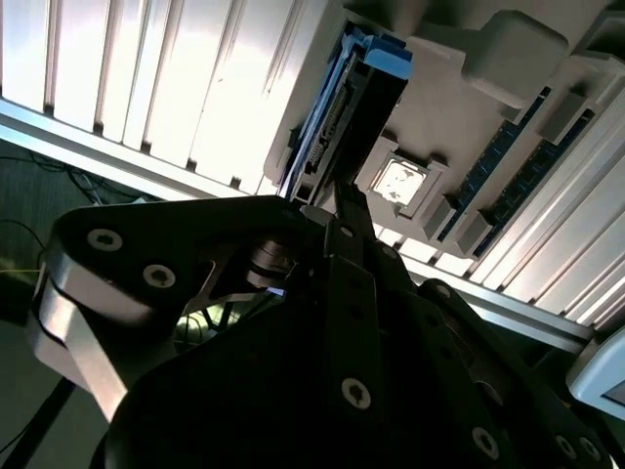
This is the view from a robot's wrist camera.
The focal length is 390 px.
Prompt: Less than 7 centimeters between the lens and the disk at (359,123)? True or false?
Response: false

